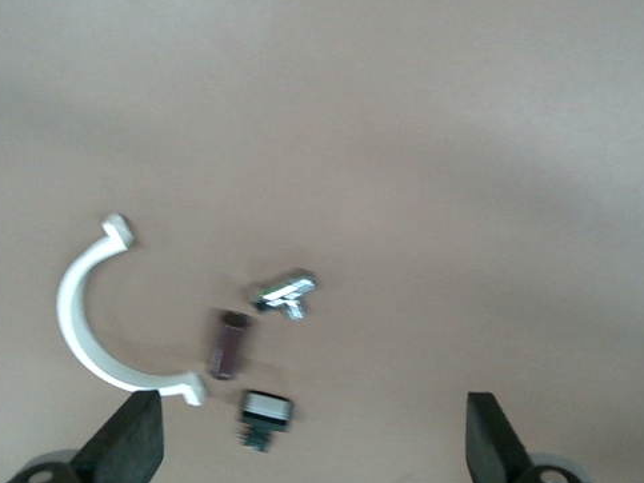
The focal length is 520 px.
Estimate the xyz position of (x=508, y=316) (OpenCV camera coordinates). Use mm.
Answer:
(188, 76, 512)

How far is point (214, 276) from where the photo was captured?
0.50m

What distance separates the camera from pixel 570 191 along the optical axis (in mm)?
470

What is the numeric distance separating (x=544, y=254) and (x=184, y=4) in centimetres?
39.4

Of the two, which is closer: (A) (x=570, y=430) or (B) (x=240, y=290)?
(B) (x=240, y=290)

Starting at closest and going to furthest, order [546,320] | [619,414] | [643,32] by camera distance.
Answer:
[643,32] → [546,320] → [619,414]

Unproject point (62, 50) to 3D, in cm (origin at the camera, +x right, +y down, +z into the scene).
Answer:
(-21.8, -16.1, 43.6)

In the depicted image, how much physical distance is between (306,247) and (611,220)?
0.961 ft

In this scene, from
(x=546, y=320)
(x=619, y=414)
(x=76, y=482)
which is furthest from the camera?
(x=619, y=414)

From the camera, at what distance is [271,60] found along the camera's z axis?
43.7 centimetres

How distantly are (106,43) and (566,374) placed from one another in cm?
54.3

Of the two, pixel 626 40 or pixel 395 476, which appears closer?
pixel 626 40

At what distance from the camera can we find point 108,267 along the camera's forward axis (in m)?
0.50

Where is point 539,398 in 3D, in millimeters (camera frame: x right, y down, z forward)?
(232, 167, 543)

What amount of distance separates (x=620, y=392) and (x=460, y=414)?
174 mm

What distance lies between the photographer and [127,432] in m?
0.13

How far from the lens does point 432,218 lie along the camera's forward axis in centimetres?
48.1

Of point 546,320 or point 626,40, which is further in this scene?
point 546,320

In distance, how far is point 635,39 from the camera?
426 mm

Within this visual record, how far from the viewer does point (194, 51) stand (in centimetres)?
43.5

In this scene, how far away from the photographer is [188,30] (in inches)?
16.92

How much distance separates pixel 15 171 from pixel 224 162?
0.19 metres
